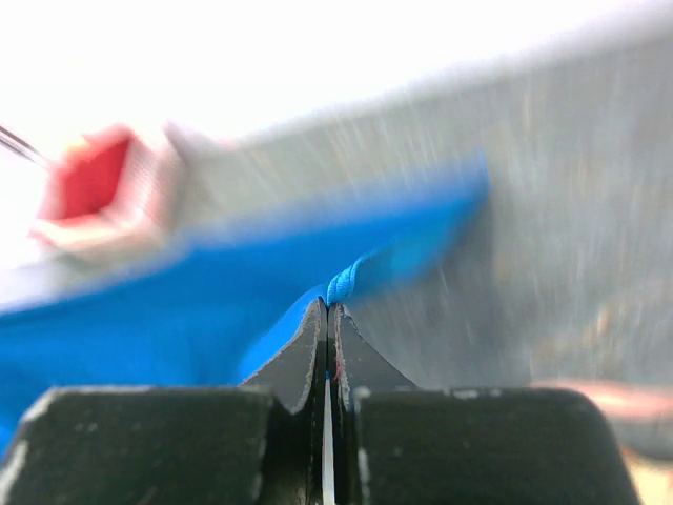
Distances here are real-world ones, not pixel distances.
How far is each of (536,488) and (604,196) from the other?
0.529m

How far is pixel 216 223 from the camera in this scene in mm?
717

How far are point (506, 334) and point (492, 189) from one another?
0.190 metres

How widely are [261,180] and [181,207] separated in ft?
0.585

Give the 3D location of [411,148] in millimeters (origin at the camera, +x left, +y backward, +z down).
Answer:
(-115, -610, -155)

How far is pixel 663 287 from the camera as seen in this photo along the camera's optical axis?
0.399 m

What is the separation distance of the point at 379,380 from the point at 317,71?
0.659 m

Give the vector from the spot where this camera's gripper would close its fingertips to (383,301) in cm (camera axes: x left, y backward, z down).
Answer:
(-6.3, -36.7, 3.9)

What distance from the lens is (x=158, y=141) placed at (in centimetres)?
75.2

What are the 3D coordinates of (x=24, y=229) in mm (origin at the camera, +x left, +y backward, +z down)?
(623, -818, -48)

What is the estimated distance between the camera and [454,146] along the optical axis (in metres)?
0.580

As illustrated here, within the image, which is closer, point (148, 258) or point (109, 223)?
point (109, 223)

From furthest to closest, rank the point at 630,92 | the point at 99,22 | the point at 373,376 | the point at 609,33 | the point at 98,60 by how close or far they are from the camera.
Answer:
the point at 98,60, the point at 99,22, the point at 609,33, the point at 630,92, the point at 373,376

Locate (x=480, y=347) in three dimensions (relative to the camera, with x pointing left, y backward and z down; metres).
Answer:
(-0.157, -0.444, 0.102)

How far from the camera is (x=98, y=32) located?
632mm

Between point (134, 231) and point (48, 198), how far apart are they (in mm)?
310

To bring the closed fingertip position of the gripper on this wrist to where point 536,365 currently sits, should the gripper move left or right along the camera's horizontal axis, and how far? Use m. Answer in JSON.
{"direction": "right", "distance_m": 0.207}

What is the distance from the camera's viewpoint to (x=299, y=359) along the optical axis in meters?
0.091

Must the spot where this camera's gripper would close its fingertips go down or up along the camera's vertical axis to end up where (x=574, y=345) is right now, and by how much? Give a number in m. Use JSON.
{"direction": "down", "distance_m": 0.071}

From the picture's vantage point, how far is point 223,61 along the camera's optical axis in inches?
25.89

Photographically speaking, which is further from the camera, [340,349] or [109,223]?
[109,223]

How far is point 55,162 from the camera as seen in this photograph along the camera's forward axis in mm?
886

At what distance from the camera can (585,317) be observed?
1.361ft

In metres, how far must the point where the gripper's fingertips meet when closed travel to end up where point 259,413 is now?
0.116

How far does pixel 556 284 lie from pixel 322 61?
0.468 metres

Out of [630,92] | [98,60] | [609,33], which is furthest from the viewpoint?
[98,60]

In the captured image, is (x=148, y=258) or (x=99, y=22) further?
(x=148, y=258)
